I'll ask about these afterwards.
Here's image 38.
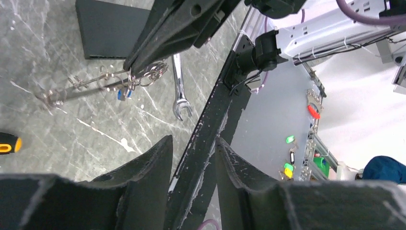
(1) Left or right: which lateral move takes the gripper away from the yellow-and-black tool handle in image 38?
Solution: Right.
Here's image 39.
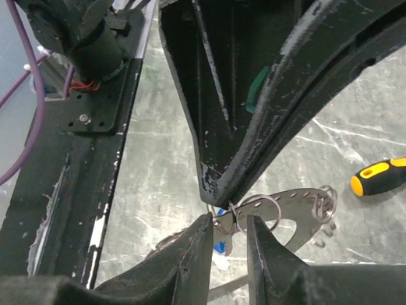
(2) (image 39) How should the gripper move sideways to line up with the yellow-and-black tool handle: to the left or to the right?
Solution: Right.
